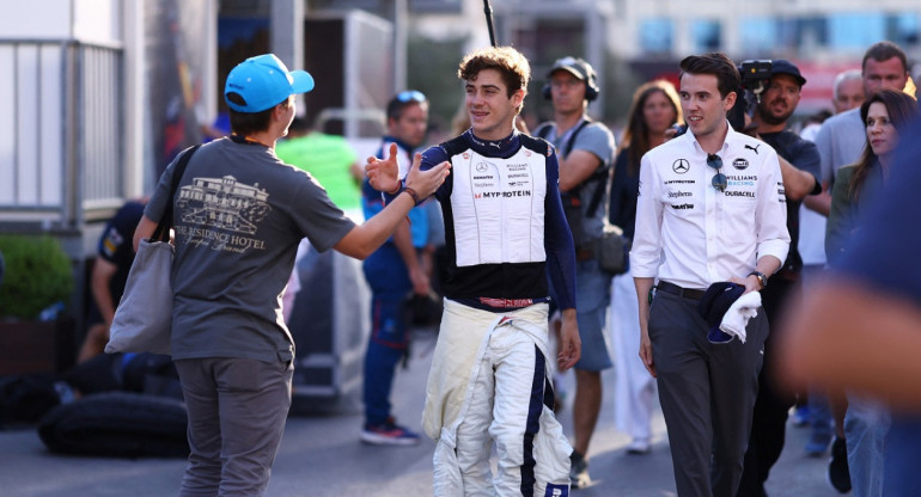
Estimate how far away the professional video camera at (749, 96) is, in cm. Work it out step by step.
Edges: (757, 60), (741, 132)
Physical size ~ 34.1 cm
Size in the image = sqrt((757 - 741)**2 + (132 - 60)**2) = 74 px
Focal length ~ 2670 px
Distance = focal length * physical size / size in the image = 2670 * 34.1 / 74 = 1230.4 cm
